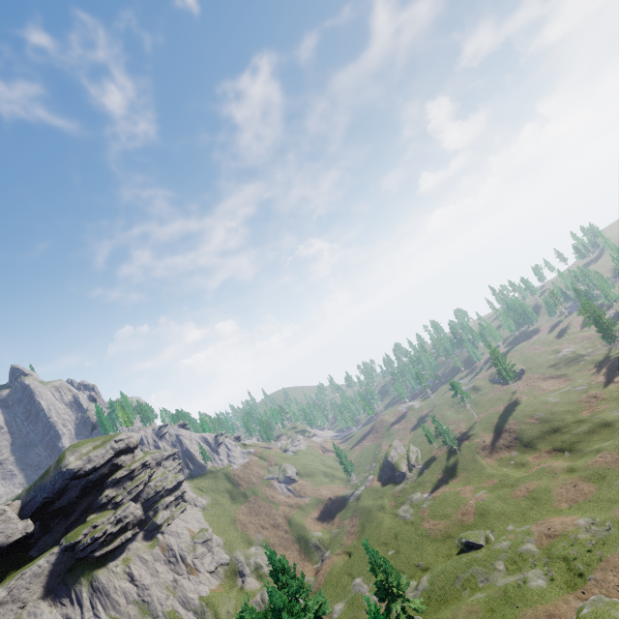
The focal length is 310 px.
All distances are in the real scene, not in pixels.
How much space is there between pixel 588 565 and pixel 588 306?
6569 cm

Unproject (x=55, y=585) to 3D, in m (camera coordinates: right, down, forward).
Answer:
(-44.76, 48.68, 54.56)

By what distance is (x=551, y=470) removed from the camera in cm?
5150

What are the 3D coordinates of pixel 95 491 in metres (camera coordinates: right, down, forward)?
(-45.21, 38.47, 65.31)

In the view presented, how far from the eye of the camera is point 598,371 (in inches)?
2790

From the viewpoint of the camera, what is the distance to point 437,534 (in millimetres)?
52125

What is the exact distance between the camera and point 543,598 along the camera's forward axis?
2952 cm

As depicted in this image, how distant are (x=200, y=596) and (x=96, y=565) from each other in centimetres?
2061

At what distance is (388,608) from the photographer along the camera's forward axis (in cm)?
3234

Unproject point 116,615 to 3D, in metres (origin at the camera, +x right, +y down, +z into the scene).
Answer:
(-33.84, 53.69, 54.28)

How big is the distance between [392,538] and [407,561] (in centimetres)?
819

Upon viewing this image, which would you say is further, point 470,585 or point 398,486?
point 398,486

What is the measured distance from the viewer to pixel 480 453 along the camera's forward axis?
6894 centimetres

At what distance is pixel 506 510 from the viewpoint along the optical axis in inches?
1896

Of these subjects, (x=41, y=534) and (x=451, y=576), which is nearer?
(x=451, y=576)

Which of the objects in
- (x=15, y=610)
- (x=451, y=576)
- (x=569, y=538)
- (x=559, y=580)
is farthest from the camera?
(x=15, y=610)

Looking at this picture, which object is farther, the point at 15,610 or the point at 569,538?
the point at 15,610

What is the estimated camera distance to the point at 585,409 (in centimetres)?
6153

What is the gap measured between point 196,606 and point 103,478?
31.3 metres

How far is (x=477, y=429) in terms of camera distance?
76500 mm

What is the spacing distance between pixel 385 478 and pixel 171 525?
168 ft

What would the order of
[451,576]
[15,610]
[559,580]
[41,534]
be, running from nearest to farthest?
[559,580], [451,576], [15,610], [41,534]

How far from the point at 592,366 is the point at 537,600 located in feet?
225
